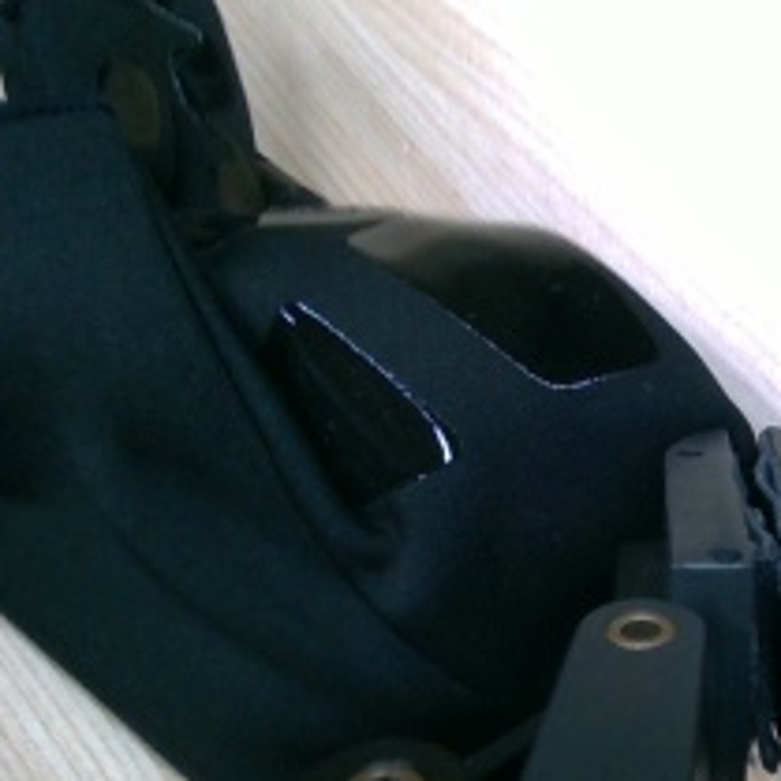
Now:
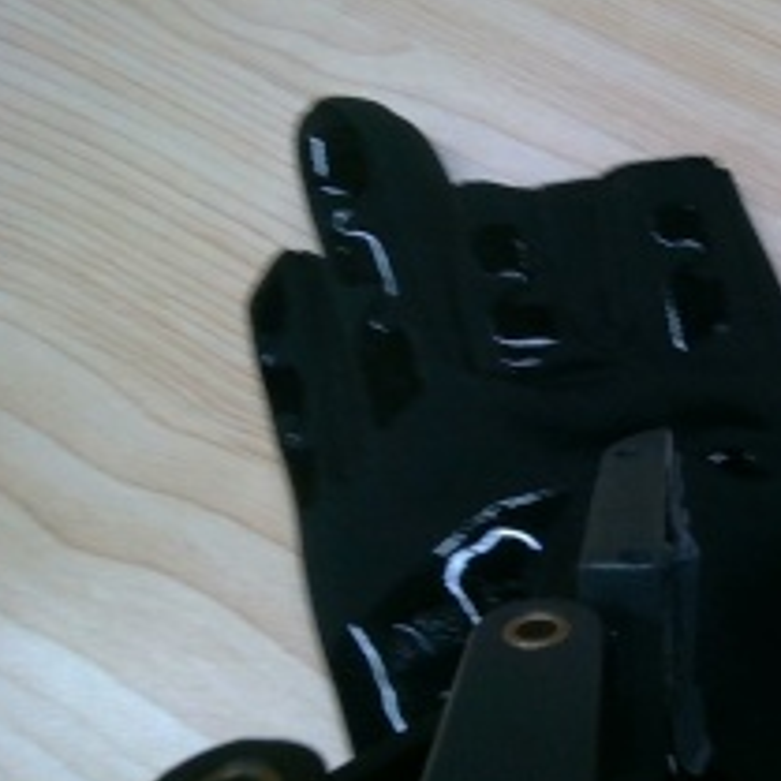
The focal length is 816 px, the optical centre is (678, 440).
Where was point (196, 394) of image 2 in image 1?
out of view
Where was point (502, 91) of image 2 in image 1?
out of view
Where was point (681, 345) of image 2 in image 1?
out of view
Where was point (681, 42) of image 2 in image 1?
out of view
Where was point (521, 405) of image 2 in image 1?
out of view
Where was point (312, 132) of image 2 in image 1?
out of view
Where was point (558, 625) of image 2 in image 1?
on the gripper
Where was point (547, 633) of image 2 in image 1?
on the gripper
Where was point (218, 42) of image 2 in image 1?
out of view
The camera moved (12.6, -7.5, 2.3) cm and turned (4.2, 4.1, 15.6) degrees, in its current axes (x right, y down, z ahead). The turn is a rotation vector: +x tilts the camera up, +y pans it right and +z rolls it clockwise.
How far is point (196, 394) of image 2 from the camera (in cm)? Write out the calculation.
In image 1: out of view, so can't triangulate
Estimated depth ≈ 16.2 cm
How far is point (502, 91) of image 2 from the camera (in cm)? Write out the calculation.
In image 1: out of view, so can't triangulate
Estimated depth ≈ 18.4 cm
